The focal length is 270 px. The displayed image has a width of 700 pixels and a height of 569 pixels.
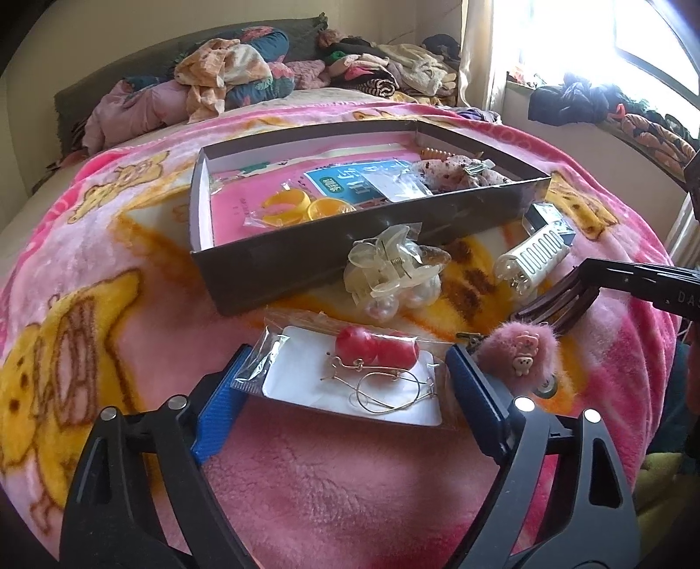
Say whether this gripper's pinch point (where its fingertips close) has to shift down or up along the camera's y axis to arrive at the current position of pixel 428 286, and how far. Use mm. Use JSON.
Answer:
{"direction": "up", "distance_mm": 31}

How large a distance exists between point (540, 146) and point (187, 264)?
0.621 m

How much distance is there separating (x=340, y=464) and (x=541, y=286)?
0.171 meters

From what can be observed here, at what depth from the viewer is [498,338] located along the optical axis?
99 millimetres

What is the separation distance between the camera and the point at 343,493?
2.91 inches

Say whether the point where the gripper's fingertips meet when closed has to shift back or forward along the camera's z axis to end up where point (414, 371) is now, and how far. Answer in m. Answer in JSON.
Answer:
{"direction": "back", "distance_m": 0.027}

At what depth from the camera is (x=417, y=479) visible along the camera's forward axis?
79 mm

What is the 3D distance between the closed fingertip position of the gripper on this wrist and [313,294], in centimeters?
3.4

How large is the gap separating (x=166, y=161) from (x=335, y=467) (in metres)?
0.475

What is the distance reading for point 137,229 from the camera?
190 millimetres

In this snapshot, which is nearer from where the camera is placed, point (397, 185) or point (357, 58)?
point (397, 185)

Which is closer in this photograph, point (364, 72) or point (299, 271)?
point (299, 271)

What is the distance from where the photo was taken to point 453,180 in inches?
8.56

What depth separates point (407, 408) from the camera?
9.3 cm

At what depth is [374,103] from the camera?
0.662m

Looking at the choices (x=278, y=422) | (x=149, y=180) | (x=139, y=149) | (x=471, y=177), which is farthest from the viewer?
(x=139, y=149)

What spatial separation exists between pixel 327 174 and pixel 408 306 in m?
0.171

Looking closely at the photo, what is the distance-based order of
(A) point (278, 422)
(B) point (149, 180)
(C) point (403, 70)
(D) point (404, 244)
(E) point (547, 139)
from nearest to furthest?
(A) point (278, 422), (D) point (404, 244), (B) point (149, 180), (E) point (547, 139), (C) point (403, 70)

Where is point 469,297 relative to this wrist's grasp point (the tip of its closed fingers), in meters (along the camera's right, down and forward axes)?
(0.069, -0.024, 0.014)

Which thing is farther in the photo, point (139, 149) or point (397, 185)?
point (139, 149)

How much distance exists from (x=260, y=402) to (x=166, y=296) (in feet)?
0.303

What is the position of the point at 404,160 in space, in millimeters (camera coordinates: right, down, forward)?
(65, -138, 290)

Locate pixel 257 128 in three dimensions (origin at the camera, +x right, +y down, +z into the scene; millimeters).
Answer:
(-178, -292, 446)

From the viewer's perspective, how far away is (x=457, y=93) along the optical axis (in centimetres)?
140.2

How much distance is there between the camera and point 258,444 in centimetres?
8.5

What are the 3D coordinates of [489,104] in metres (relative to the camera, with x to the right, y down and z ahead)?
(0.946, -1.180, 1.362)

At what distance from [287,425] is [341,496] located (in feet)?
0.115
